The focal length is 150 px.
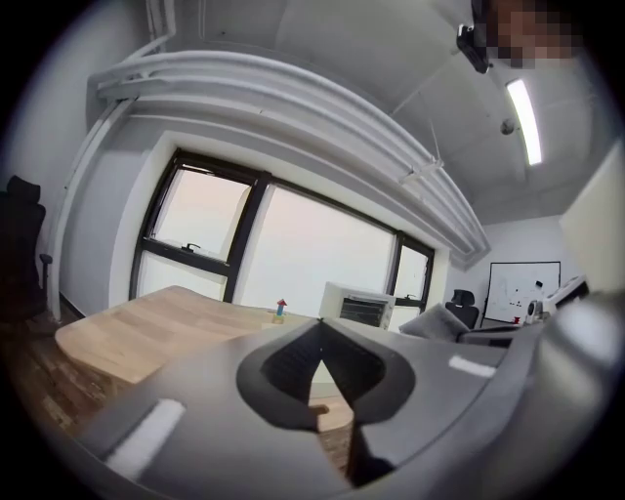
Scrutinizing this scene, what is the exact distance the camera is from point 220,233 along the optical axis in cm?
112.2

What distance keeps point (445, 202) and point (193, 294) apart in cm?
226.3

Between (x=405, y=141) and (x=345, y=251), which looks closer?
(x=405, y=141)

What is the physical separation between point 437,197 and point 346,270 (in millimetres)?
1197

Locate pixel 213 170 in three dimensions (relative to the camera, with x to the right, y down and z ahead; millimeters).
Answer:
(-887, -683, 1045)

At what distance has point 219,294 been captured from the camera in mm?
1049

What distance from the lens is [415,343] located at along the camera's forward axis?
0.199ft

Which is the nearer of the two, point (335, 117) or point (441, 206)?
point (335, 117)

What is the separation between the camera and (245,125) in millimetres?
877

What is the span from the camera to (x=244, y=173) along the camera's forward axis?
3.734 feet

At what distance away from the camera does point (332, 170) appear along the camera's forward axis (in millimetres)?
1125

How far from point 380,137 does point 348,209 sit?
2.545ft

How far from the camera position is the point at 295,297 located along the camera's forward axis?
129.2cm

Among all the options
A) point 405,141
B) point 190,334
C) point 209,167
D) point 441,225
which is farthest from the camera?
point 441,225

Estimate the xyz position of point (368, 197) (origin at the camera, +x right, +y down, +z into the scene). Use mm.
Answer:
(485, -456, 1239)

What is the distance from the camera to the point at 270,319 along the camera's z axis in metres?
0.743

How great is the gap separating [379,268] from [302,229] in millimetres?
1027
